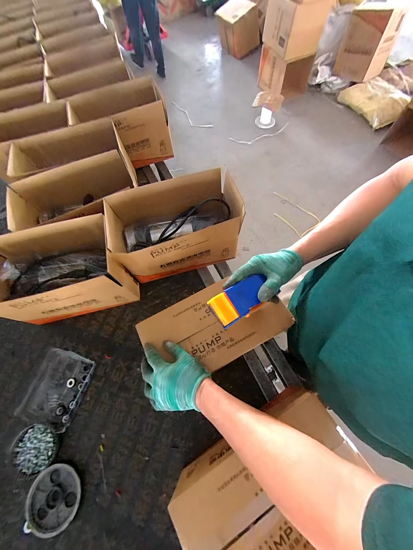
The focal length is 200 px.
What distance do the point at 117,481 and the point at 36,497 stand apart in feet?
0.59

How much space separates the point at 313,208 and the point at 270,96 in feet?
4.21

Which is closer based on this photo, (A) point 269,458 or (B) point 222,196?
(A) point 269,458

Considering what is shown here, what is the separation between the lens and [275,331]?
0.46 m

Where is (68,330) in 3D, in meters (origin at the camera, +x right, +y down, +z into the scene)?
(-0.430, 0.172, 0.626)

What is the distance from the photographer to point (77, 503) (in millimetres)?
461

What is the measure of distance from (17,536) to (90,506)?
6.57 inches

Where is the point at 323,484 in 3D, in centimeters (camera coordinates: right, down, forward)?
(13.4, 24.1, 23.0)

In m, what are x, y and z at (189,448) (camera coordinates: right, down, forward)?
(-0.042, 0.424, 0.489)

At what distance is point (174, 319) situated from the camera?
0.48m

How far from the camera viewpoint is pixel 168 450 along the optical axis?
19.39 inches

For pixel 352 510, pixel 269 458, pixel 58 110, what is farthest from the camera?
pixel 58 110

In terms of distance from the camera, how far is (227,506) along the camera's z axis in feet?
1.14

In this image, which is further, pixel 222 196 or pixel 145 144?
pixel 145 144

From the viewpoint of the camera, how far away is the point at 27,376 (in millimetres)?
568

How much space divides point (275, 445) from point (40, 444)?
0.59 metres

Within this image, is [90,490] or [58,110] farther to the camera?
[58,110]

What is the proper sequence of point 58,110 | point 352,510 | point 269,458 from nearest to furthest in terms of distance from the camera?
1. point 352,510
2. point 269,458
3. point 58,110

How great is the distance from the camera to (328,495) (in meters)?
0.22

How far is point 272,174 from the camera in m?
1.94

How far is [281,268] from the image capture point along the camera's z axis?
1.302 ft

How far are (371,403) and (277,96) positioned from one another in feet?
8.77

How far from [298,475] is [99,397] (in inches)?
20.30
